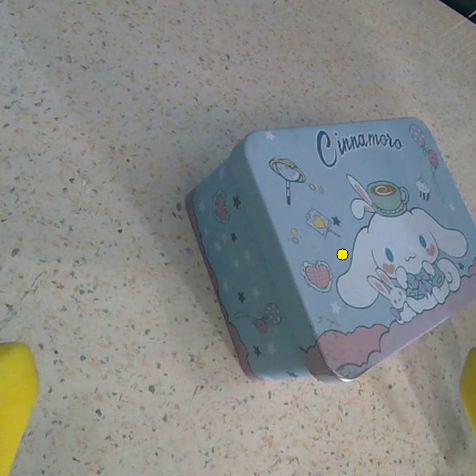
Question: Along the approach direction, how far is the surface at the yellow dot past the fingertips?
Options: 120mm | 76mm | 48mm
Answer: 120mm

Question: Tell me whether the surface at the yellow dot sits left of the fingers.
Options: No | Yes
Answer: No

